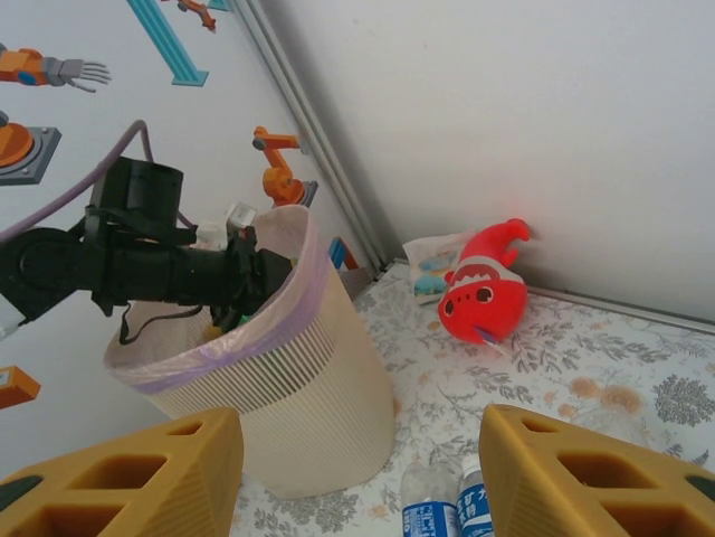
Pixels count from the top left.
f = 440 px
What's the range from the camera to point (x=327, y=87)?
Roughly 79.7 cm
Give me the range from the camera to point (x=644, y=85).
Roughly 44.7 cm
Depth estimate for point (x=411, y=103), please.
Roughly 68.3 cm
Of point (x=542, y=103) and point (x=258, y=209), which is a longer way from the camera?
Point (x=258, y=209)
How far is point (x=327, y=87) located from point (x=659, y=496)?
Roughly 82.5 cm
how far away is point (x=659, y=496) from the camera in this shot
Roughly 5.9 cm
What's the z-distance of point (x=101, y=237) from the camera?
Roughly 35.1 cm
